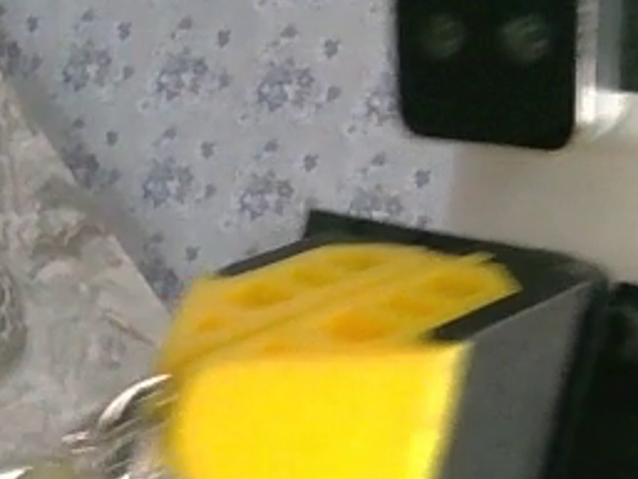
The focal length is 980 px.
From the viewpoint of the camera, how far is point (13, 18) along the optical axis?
0.816m

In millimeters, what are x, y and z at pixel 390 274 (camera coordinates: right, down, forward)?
(12, 6, 162)

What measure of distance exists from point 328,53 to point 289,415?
0.625m

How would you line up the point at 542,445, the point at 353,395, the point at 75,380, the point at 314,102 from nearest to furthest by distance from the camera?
the point at 353,395 → the point at 542,445 → the point at 75,380 → the point at 314,102

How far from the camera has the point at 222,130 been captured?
2.531 ft

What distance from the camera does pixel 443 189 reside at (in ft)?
2.365

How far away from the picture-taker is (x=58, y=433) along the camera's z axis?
58.6 cm

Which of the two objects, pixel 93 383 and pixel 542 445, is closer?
pixel 542 445

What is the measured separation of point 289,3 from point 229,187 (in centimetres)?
14.9

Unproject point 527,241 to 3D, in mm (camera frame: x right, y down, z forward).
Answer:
(42, 1, 200)

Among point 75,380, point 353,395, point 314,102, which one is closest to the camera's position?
point 353,395

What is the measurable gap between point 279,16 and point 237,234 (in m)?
0.173

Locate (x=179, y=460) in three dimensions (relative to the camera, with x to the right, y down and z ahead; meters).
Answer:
(-0.018, 0.029, 0.123)

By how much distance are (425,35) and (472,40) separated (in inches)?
0.41

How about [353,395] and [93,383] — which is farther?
[93,383]

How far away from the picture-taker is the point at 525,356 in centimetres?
14.6

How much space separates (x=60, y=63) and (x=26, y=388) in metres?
0.327

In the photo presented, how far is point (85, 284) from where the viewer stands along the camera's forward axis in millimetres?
692

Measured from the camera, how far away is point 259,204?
0.774 metres

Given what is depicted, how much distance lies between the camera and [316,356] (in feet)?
0.416

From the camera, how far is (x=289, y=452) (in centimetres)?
12.5
